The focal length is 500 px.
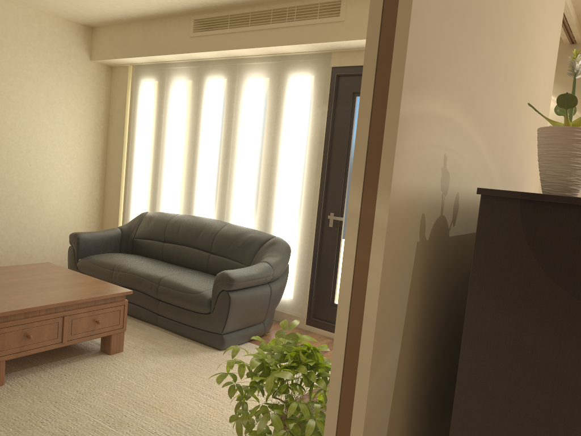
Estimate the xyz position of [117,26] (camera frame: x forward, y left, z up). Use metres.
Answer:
(5.89, 2.02, 2.24)

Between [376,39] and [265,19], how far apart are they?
401 centimetres

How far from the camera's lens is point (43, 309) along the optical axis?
10.8 feet

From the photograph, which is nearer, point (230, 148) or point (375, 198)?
point (375, 198)

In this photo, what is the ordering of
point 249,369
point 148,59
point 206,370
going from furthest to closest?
point 148,59 > point 206,370 > point 249,369

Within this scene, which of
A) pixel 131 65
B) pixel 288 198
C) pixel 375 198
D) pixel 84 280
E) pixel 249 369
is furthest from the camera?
pixel 131 65

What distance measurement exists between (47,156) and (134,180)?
1.02m

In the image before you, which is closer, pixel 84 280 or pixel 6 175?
pixel 84 280

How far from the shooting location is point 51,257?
242 inches

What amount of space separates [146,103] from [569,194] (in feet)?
18.1

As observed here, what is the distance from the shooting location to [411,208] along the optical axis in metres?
1.32

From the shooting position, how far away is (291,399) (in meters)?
1.58

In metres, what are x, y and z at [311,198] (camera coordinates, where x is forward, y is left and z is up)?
(4.72, -0.19, 0.18)

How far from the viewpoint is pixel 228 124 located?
530 cm

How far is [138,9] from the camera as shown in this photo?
5.21 meters

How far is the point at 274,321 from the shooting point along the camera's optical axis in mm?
4996

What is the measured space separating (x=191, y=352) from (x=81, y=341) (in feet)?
2.73

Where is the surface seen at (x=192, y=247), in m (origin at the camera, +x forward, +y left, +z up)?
(5.06, 0.99, -0.30)

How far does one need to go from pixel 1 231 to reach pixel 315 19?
4.12m

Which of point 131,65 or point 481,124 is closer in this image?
point 481,124

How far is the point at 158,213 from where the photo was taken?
5.56m

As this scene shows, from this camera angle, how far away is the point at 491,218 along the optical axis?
4.27ft

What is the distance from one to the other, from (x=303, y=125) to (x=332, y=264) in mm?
1337
